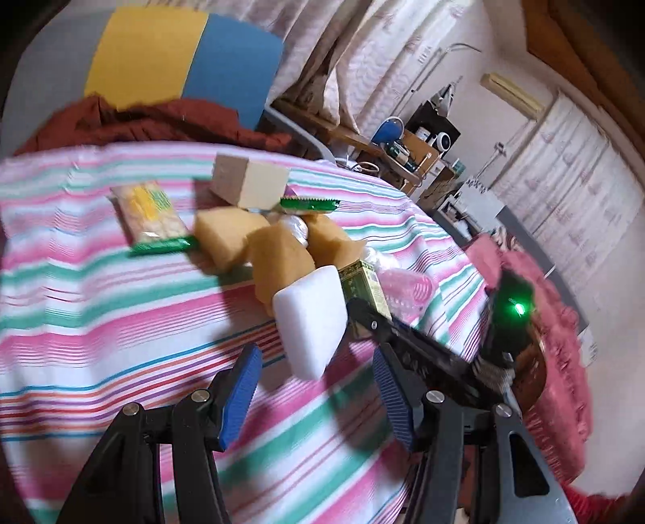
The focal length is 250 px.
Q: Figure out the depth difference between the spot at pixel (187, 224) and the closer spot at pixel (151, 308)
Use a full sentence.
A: Measured from the camera, the spot at pixel (187, 224) sits behind the spot at pixel (151, 308) by 7.1 centimeters.
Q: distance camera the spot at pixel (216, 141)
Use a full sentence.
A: The estimated depth of the spot at pixel (216, 141) from the camera is 43.3 centimeters.
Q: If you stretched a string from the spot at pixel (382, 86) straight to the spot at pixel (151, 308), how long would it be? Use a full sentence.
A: The real-world distance between the spot at pixel (382, 86) and the spot at pixel (151, 308) is approximately 175.0 centimeters.
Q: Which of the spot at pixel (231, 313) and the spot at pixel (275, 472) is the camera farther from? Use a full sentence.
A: Ranking the spot at pixel (231, 313) and the spot at pixel (275, 472) by depth, the farther comes out as the spot at pixel (231, 313).
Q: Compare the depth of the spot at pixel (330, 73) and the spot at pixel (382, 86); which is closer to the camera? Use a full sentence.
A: Between the spot at pixel (330, 73) and the spot at pixel (382, 86), the one closer to the camera is the spot at pixel (330, 73).
